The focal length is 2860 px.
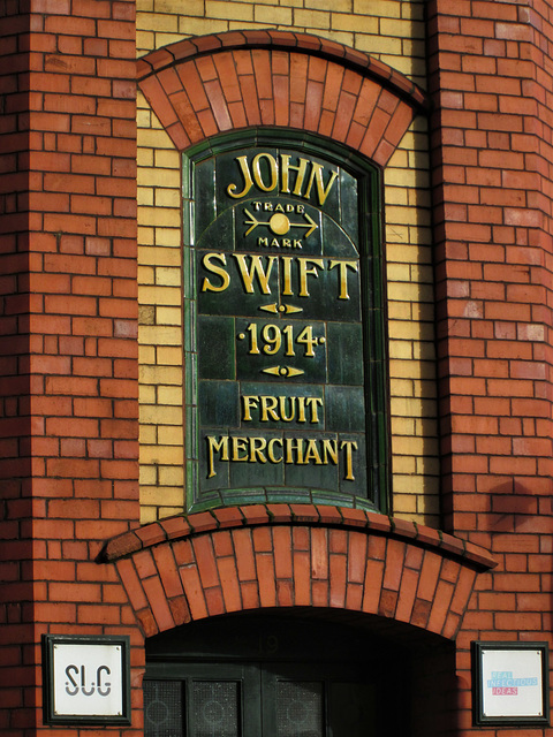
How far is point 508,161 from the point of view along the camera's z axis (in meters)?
17.9

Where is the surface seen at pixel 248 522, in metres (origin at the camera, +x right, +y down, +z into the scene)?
(-0.16, 0.87, 16.12)

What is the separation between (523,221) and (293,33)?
1.86 m

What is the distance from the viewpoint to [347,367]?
682 inches

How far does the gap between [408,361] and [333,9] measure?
7.66 ft

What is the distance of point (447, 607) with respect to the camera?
54.7ft

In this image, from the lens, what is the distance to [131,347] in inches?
640

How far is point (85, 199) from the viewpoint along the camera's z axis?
646 inches

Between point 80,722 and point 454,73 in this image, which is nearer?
point 80,722

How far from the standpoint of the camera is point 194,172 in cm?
1722

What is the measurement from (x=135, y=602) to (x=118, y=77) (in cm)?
317

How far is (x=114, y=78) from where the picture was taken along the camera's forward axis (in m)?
16.7

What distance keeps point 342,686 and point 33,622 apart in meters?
2.97

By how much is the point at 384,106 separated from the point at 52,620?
4.35 m

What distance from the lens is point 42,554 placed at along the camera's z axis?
15.5 m

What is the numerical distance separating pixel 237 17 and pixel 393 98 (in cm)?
114

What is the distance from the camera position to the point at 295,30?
17798 mm

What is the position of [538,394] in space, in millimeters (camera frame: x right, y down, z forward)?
(1608, 159, 17525)

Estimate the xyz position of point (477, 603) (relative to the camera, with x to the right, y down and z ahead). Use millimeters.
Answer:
(1181, 1384, 16778)
